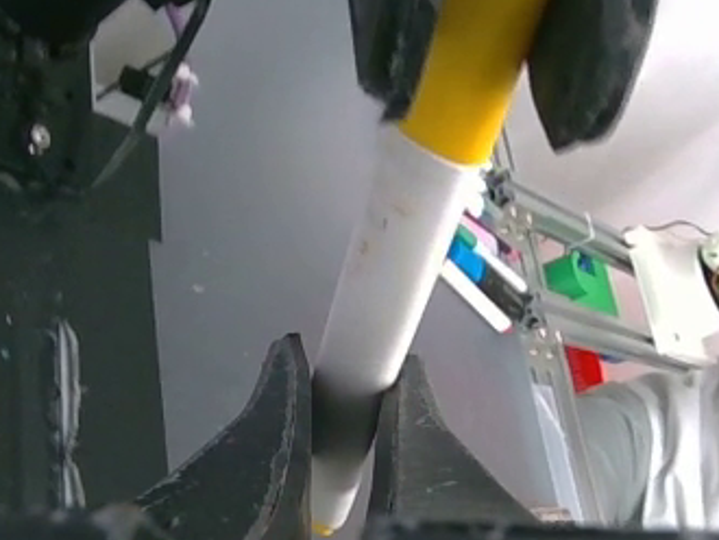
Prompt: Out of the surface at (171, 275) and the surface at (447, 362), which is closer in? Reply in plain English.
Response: The surface at (171, 275) is closer to the camera.

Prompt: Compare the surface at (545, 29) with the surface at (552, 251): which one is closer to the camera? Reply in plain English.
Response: The closer one is the surface at (545, 29).

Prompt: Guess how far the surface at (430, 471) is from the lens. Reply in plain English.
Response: Approximately 89 mm.

